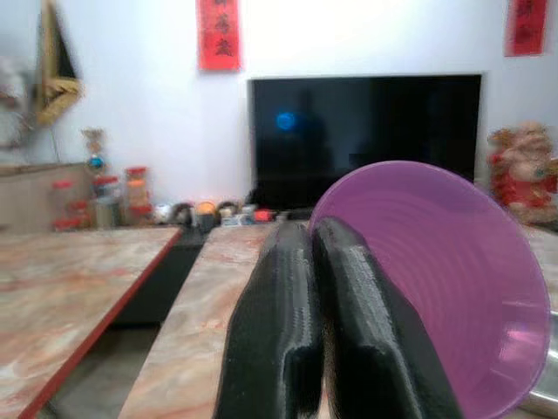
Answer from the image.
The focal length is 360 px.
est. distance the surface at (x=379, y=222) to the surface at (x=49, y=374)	47.9 centimetres
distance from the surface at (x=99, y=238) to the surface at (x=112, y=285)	37.1 centimetres
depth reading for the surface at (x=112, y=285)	68.8 centimetres
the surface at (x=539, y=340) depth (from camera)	10.3 centimetres
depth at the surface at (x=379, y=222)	13.8 centimetres
